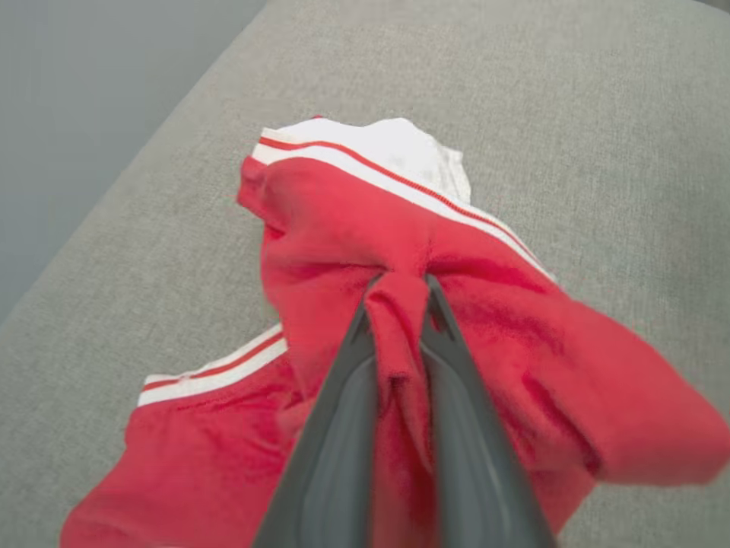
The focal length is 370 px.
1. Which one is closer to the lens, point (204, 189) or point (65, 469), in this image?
point (65, 469)
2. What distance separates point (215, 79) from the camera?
approx. 12 in
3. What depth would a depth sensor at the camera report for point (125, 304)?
approx. 8 in
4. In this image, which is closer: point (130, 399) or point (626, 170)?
point (130, 399)
